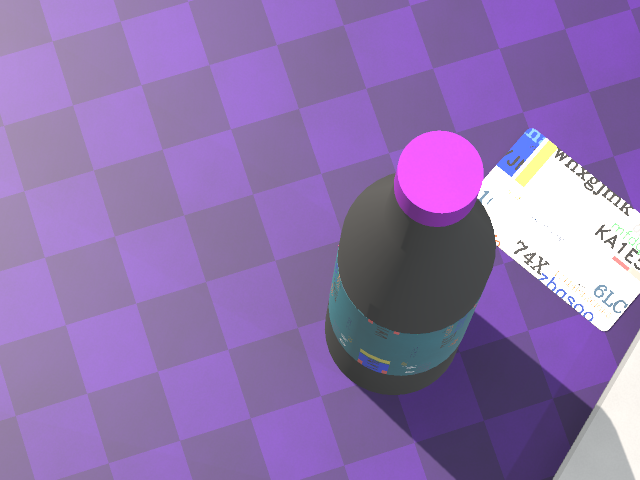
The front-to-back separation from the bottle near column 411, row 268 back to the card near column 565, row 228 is 18.3 cm.
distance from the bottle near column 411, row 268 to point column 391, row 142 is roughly 19.9 cm
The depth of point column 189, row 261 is 102.9 cm.
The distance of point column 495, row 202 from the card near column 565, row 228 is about 3.3 cm.
